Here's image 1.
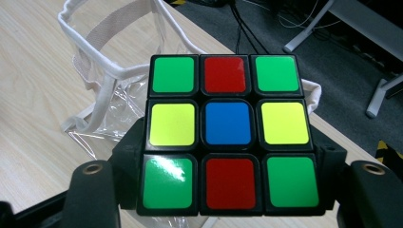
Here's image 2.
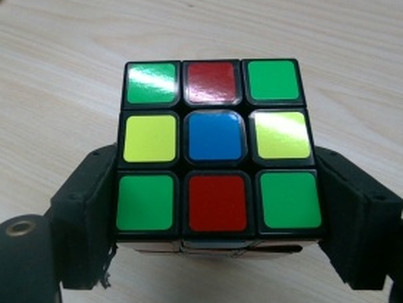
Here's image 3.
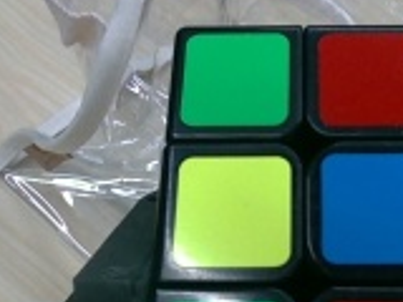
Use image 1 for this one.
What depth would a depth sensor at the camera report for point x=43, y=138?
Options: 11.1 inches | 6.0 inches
11.1 inches

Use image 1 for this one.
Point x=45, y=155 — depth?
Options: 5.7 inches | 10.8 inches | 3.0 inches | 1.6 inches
10.8 inches

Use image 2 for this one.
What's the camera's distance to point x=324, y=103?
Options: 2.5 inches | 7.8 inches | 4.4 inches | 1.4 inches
7.8 inches

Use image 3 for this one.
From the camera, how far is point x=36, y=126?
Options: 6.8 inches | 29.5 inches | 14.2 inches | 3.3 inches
14.2 inches

